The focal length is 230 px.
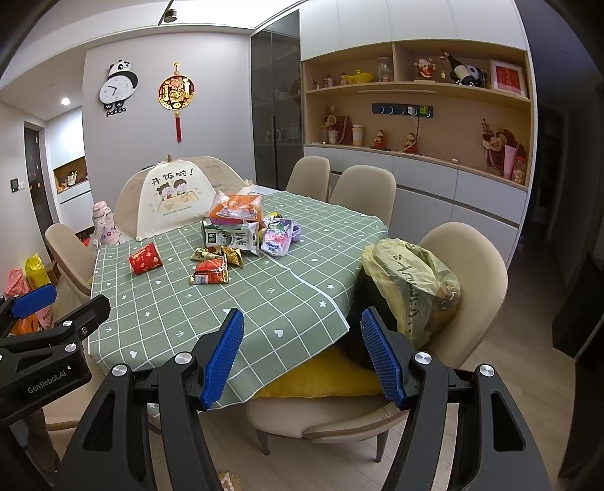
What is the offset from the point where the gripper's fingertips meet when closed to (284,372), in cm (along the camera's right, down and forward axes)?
(-3.3, 17.1, 24.3)

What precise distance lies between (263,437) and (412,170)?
4.861 ft

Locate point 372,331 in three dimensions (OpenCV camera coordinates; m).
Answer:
(0.034, 0.038, 0.108)

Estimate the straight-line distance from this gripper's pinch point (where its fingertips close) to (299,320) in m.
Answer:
0.28

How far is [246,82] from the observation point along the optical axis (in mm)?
1975

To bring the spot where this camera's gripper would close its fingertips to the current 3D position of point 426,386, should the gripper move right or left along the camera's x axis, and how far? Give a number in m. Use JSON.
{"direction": "right", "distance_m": 0.042}

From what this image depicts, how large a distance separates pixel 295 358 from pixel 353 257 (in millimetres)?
291

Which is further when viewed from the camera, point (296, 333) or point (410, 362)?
point (296, 333)

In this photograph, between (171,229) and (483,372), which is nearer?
(483,372)

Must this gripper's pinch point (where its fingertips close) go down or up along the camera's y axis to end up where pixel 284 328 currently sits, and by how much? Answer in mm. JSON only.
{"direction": "down", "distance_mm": 88}

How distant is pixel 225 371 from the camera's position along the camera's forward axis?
3.57 inches

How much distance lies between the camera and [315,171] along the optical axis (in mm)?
1531

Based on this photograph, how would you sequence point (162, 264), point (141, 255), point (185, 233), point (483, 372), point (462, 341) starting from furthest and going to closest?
1. point (185, 233)
2. point (162, 264)
3. point (141, 255)
4. point (462, 341)
5. point (483, 372)

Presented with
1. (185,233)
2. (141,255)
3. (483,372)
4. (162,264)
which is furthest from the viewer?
(185,233)

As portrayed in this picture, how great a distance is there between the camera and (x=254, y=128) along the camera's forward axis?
2.23 m

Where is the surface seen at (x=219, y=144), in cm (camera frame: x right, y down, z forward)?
(-86.1, -114.5, 212.5)

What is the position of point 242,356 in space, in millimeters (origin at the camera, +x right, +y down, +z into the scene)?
(-98, 166, 344)

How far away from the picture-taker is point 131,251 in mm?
615

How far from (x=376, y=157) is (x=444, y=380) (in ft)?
4.96

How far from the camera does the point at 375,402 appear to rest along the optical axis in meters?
0.50

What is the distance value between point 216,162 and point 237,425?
1.26m

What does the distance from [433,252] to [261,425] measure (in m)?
0.66

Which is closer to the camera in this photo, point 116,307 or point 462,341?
point 462,341

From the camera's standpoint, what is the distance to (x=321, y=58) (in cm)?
135.1

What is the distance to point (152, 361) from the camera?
0.29 metres

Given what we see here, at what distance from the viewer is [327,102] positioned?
5.640ft

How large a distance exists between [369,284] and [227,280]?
299 millimetres
